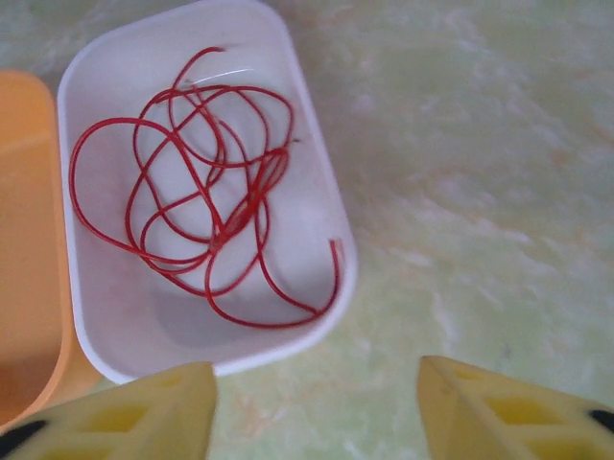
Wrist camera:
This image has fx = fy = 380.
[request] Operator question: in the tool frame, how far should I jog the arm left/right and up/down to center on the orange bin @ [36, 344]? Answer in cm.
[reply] 20.3 cm left, 11.9 cm down
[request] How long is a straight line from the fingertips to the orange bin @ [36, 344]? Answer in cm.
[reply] approx. 27.5 cm
